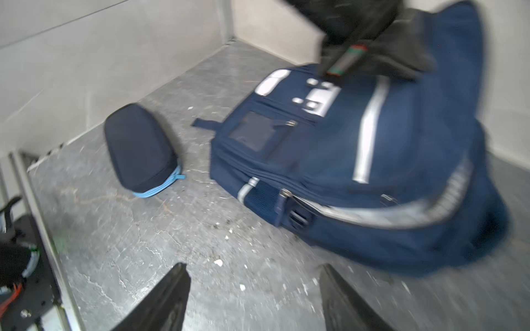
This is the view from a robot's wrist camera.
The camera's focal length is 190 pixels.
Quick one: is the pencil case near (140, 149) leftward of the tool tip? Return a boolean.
True
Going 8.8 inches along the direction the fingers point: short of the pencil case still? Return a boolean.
True
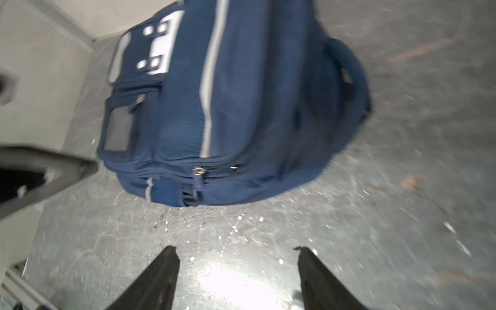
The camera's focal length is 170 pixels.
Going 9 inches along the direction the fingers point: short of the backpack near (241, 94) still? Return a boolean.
False
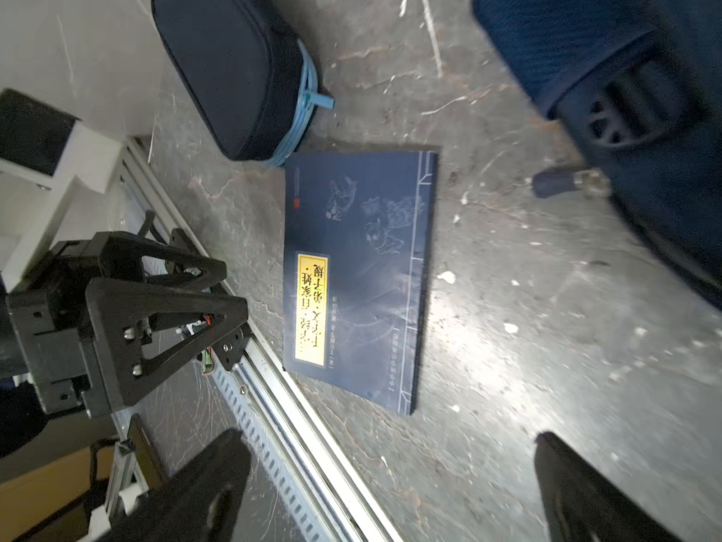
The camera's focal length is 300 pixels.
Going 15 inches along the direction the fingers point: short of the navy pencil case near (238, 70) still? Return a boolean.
False
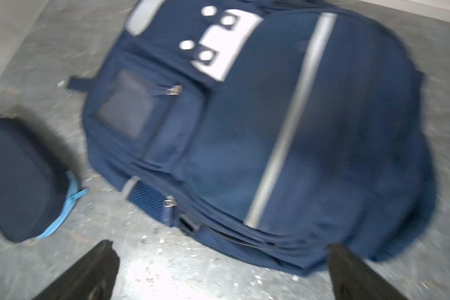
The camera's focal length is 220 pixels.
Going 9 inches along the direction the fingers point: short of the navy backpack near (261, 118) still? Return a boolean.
False
